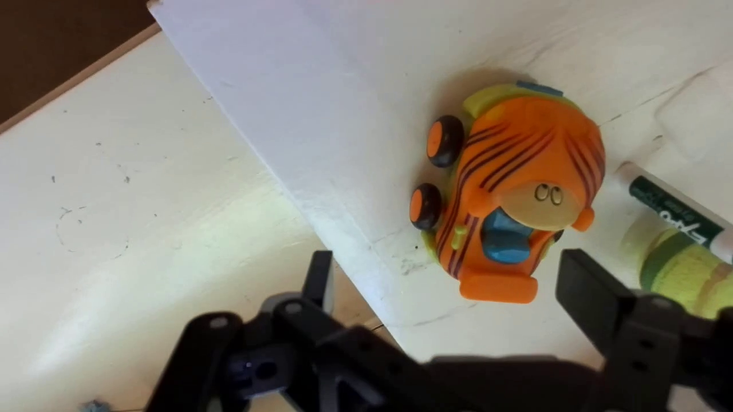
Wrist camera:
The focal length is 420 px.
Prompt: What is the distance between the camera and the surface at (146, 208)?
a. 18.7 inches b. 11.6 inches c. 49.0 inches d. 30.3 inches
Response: a.

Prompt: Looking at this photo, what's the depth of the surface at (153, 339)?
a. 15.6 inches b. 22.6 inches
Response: b.

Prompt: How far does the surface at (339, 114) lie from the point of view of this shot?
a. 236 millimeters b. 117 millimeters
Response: a.

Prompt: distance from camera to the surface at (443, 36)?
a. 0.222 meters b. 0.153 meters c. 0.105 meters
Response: a.

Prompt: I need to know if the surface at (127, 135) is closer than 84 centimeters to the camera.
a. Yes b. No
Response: a.

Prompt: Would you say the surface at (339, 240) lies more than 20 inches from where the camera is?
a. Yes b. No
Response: b.

